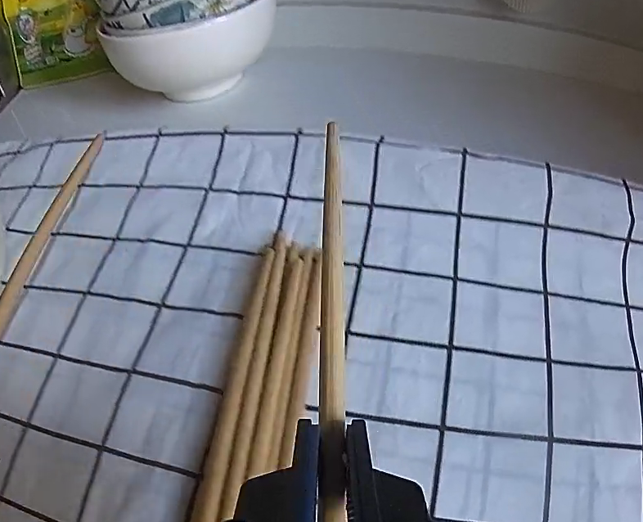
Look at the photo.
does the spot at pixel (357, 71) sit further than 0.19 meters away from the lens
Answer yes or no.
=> Yes
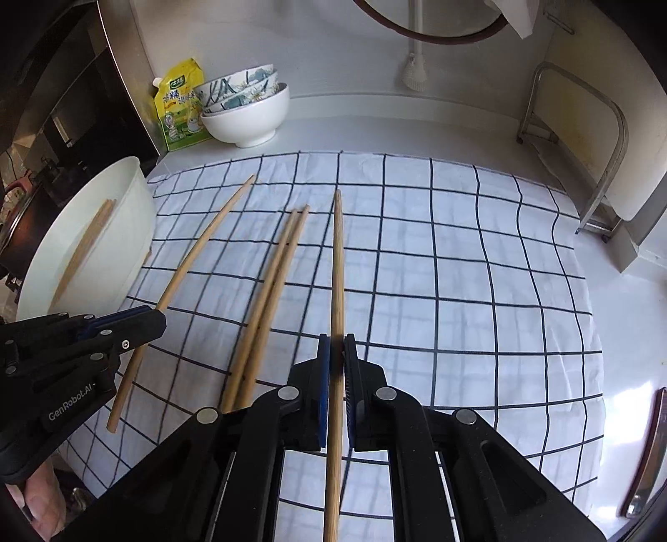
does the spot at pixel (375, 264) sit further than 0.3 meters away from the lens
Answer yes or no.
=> No
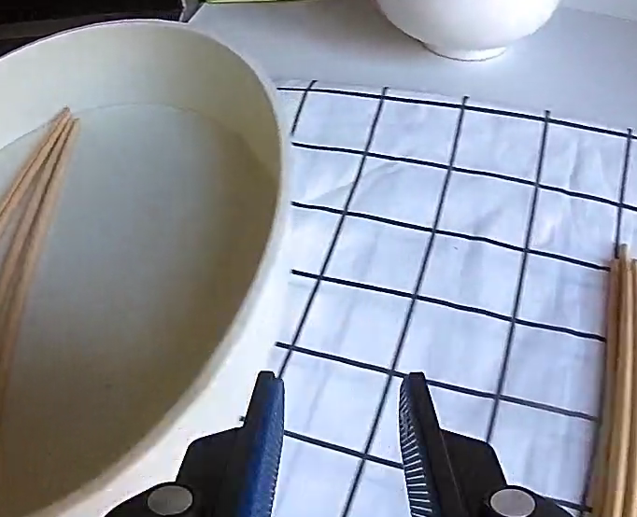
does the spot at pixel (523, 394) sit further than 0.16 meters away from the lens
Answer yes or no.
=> Yes
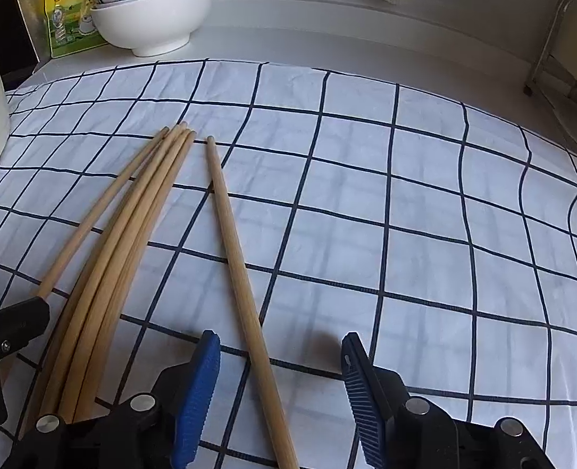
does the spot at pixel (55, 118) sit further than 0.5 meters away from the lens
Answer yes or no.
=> No
